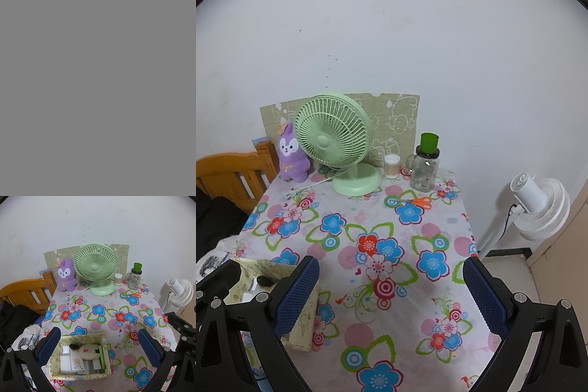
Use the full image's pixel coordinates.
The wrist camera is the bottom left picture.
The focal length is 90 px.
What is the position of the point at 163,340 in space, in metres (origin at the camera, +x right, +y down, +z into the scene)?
(0.323, 0.220, 0.324)

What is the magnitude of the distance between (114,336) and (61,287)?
473mm

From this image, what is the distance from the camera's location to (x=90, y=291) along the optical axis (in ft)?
2.044

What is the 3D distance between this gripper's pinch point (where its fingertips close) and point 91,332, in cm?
30.3

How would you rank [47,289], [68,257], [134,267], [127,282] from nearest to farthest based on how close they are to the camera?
[134,267] → [68,257] → [127,282] → [47,289]

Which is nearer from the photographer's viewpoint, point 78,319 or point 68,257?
point 78,319

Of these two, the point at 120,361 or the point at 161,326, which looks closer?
the point at 120,361

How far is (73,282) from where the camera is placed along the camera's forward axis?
2.007 feet

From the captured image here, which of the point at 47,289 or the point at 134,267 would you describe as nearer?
the point at 134,267

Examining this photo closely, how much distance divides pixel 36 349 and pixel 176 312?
5.885 ft

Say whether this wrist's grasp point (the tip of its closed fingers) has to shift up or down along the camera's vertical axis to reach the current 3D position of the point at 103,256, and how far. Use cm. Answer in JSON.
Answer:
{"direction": "up", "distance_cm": 21.2}

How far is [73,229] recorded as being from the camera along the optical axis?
46.1cm

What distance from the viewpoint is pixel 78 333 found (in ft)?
1.300

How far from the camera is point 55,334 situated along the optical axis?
3.74 inches

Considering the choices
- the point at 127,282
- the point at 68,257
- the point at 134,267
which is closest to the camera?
the point at 134,267

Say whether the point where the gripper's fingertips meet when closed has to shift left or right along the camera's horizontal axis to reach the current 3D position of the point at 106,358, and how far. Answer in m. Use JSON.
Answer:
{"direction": "right", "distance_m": 0.025}

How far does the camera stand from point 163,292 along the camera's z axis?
2.798 feet

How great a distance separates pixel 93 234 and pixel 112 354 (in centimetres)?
65.2

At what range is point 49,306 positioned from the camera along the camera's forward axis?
0.535 m

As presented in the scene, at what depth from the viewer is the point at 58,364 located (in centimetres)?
24.5

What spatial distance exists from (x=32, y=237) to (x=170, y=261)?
1127mm

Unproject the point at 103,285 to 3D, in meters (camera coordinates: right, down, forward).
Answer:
(0.040, -0.059, 0.634)

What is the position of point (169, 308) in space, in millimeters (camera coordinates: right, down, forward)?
(1094, 200, 1089)

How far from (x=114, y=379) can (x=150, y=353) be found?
304mm

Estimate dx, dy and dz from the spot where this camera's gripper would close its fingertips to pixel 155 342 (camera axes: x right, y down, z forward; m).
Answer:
(0.058, 0.004, -0.056)

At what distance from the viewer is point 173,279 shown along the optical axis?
59.5 cm

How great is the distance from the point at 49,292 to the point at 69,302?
32.1 cm
